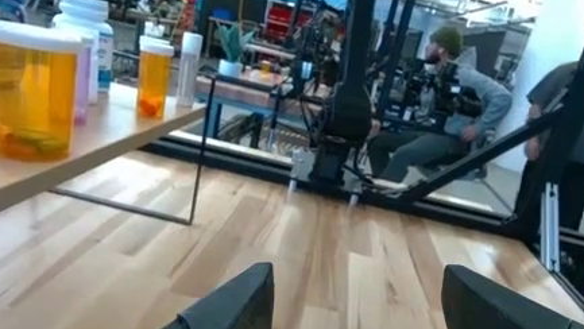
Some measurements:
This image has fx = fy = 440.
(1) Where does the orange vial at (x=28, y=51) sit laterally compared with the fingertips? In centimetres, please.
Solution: left: 15.6
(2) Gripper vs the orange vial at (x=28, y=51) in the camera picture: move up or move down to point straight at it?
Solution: up
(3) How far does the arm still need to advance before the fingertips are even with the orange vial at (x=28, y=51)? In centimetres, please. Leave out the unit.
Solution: 12.8
